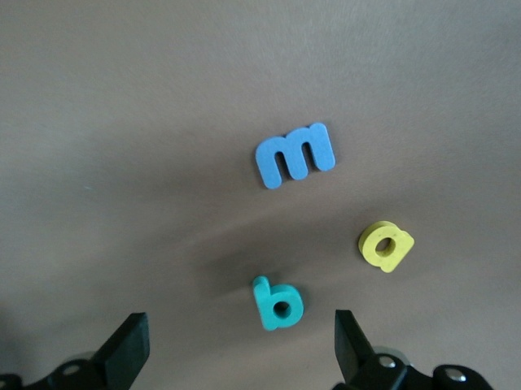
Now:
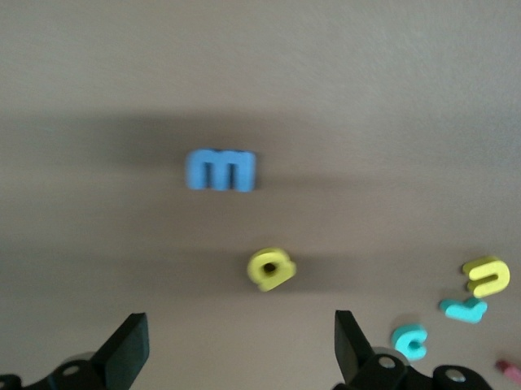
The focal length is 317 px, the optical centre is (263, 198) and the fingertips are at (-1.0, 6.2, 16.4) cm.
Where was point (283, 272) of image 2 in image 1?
[400, 245]
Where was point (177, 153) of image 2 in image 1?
[241, 157]
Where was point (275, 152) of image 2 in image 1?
[344, 113]
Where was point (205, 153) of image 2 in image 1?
[272, 142]
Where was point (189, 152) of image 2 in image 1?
[256, 148]
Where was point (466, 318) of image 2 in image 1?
out of view
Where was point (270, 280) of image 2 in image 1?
[391, 258]
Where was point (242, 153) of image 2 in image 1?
[310, 126]
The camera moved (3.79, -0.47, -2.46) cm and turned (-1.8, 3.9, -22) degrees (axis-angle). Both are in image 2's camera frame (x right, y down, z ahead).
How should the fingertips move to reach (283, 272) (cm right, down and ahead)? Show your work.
In image 1: (400, 245)
Lens distortion: small
Corrected for the turn = (400, 245) rotated by (1.8, -3.9, 22) degrees = (350, 276)
Parallax in x = 350 - 283 = 67 px
Pixels from centre = 350 - 263 = 87 px
Depth = (focal length * move right - pixels from centre * move ahead) / parallax = (317 * 3.79 - 87 * (-2.46)) / 67 = (1201.43 - (-214.02)) / 67 = 1415.45 / 67 = 21.1 cm
Right of the camera = (x - centre x) * depth / focal length = (283 - 263) * 21.1 / 317 = 1.3 cm
Down from the camera = (y - centre y) * depth / focal length = (272 - 198) * 21.1 / 317 = 4.9 cm
Offset = (right, down, depth) - fingertips = (1.3, 4.9, 21.1) - (-1.0, 6.2, 16.4) = (2.3, -1.3, 4.7) cm
Between the fingers? no
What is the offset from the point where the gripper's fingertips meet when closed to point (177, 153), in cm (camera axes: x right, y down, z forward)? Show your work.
In image 1: (241, 157)
Lens distortion: small
Corrected for the turn = (241, 157) rotated by (1.8, -3.9, 22) degrees = (239, 137)
Parallax in x = 239 - 177 = 62 px
Pixels from centre = 239 - 263 = -24 px
Depth = (focal length * move right - pixels from centre * move ahead) / parallax = (317 * 3.79 - (-24) * (-2.46)) / 62 = (1201.43 - 59.04) / 62 = 1142.39 / 62 = 18.4 cm
Right of the camera = (x - centre x) * depth / focal length = (177 - 263) * 18.4 / 317 = -5.0 cm
Down from the camera = (y - centre y) * depth / focal length = (153 - 198) * 18.4 / 317 = -2.6 cm
Offset = (right, down, depth) - fingertips = (-5.0, -2.6, 18.4) - (-1.0, 6.2, 16.4) = (-4.0, -8.8, 2.0) cm
Between the fingers? no
